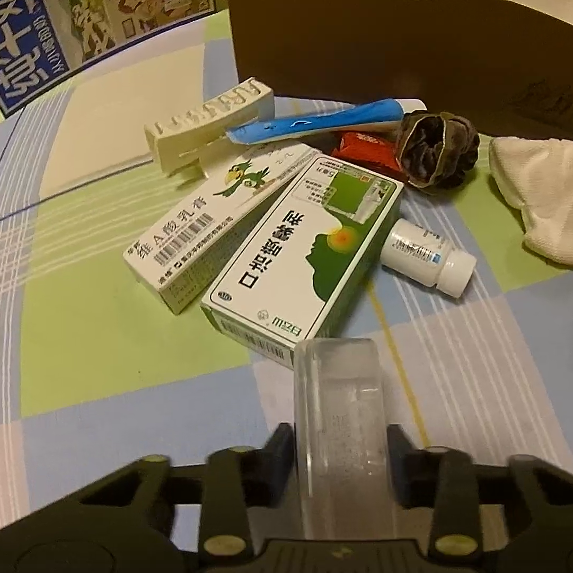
the small white bottle overall length: 47 mm
